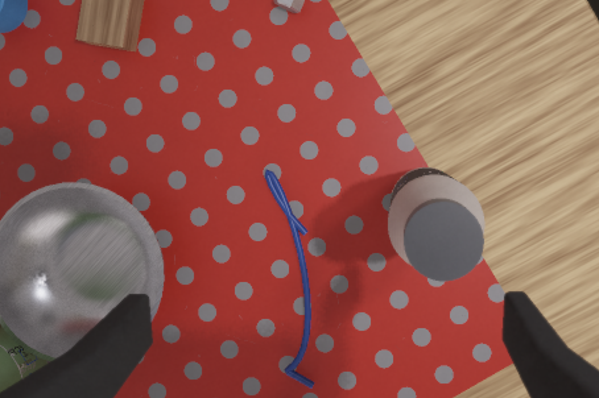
Quick sanity check: is the bottle at column 436, row 224 closer than 3 cm to the end effector tips?
no

Quick sanity check: is the bowl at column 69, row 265 closer than 50 cm to the end effector tips?
yes

Quick sanity check: is the block at column 110, row 15 closer than 14 cm to the end effector tips?
no

Quick sanity check: is the spot at column 38, row 352 closer than 16 cm to the end effector tips?
no

